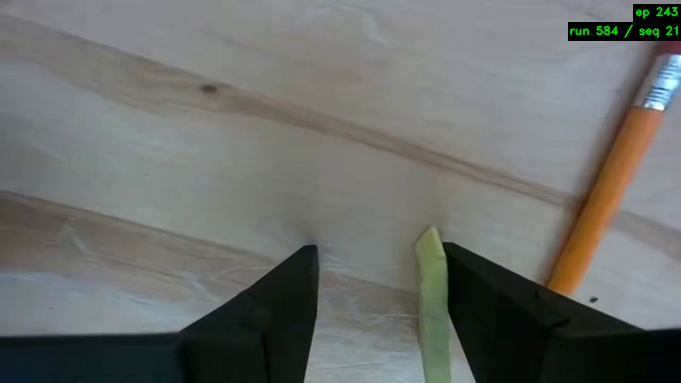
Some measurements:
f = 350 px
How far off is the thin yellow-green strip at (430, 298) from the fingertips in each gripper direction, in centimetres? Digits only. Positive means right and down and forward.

+1.6, +0.9, -1.0

